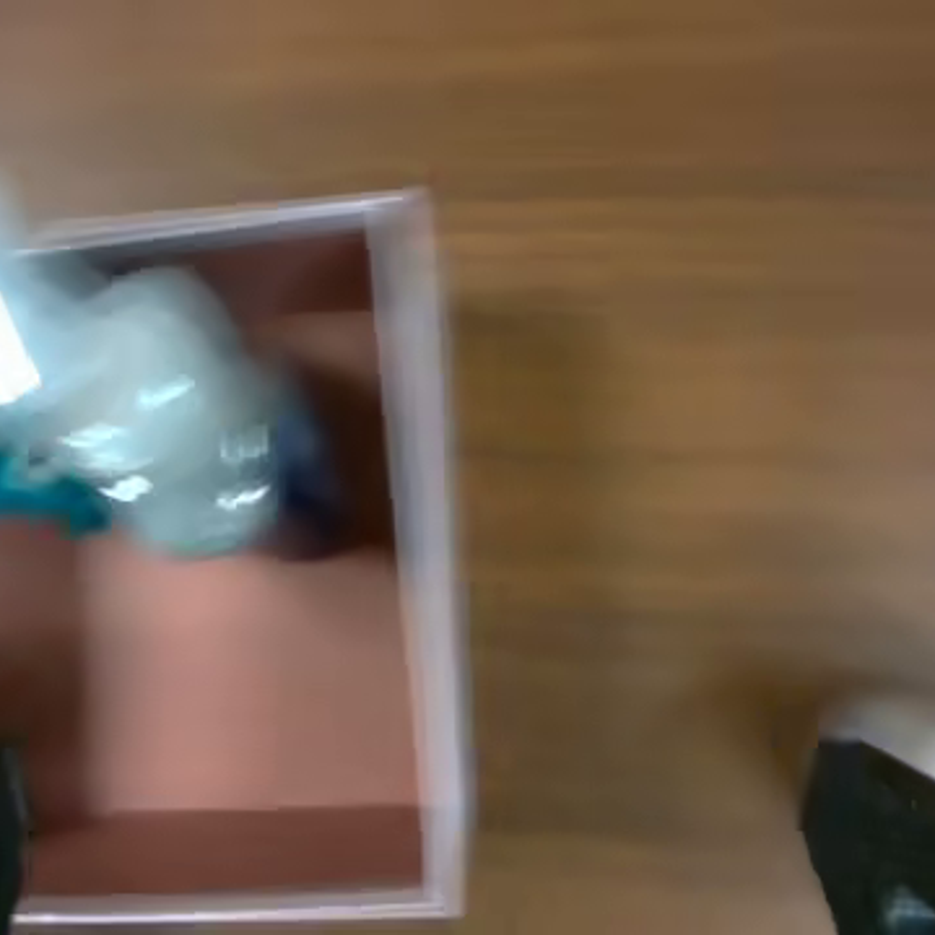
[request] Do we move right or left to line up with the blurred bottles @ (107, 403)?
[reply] left
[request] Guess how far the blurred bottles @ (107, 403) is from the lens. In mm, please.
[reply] 188
